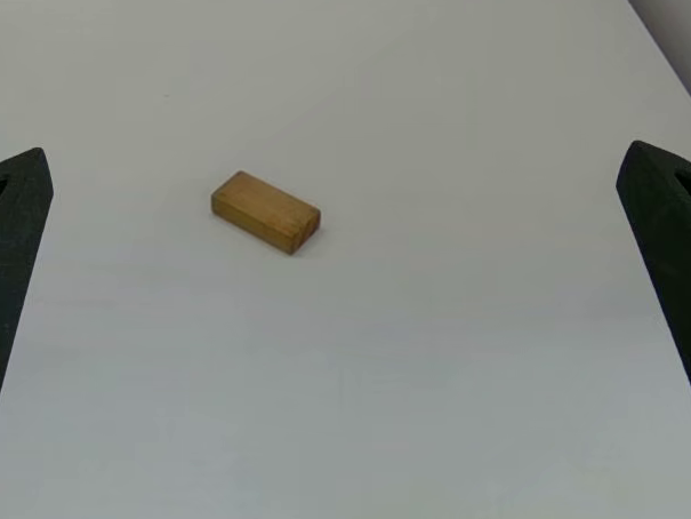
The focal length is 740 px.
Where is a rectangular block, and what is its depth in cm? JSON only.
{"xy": [255, 205], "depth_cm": 40.1}
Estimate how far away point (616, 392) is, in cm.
32.4
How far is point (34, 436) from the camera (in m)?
0.312
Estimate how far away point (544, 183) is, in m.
0.433
